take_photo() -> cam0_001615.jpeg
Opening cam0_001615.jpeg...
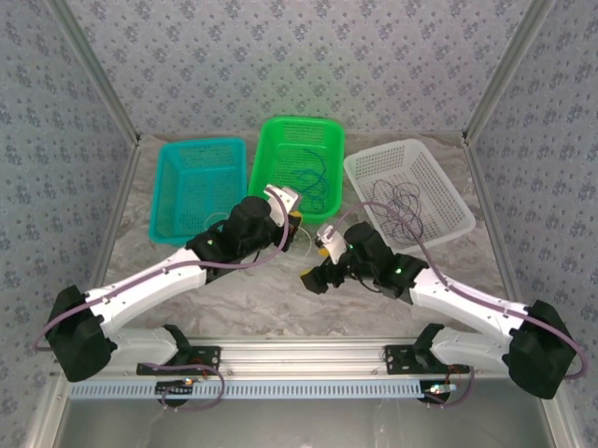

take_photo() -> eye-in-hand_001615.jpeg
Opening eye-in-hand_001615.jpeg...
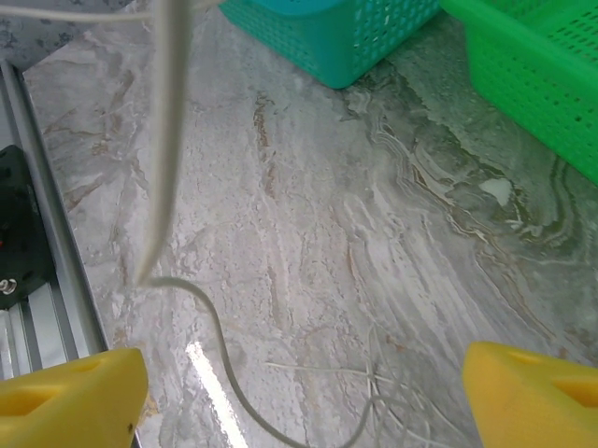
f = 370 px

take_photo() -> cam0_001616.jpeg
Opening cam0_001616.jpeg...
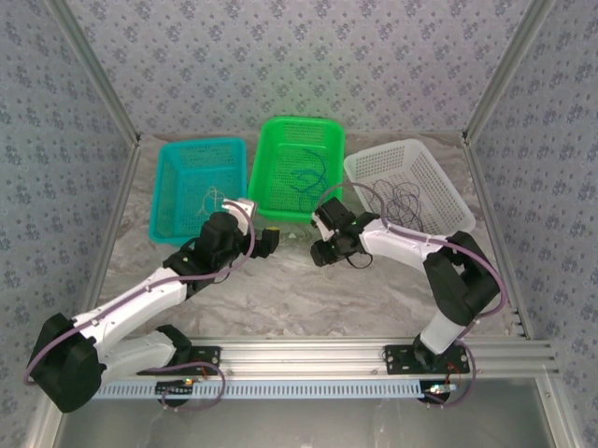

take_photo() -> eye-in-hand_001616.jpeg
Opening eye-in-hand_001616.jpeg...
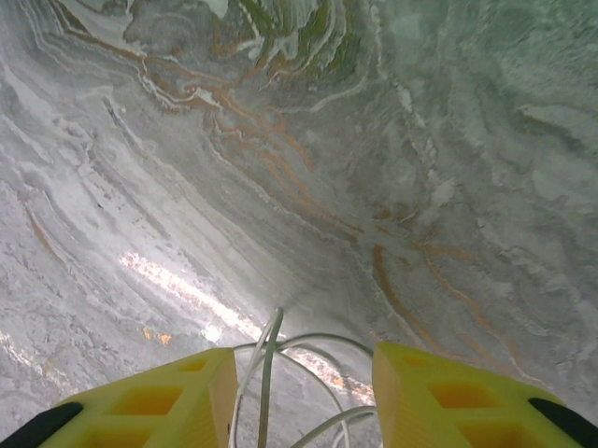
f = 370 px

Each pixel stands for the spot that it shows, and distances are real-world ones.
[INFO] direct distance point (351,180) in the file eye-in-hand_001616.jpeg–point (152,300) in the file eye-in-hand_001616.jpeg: 86 mm
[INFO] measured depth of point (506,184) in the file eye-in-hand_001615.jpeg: 248 mm
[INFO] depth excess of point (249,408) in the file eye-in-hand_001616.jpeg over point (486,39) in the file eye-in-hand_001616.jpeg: 28 mm
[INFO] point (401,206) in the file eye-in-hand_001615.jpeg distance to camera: 260 mm
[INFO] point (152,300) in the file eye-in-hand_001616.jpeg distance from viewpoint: 137 mm
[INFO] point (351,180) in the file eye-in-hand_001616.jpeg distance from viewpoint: 119 mm
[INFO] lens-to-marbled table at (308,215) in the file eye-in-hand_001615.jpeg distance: 277 mm
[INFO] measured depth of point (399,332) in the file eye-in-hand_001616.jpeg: 123 mm
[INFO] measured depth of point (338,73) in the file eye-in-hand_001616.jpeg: 116 mm
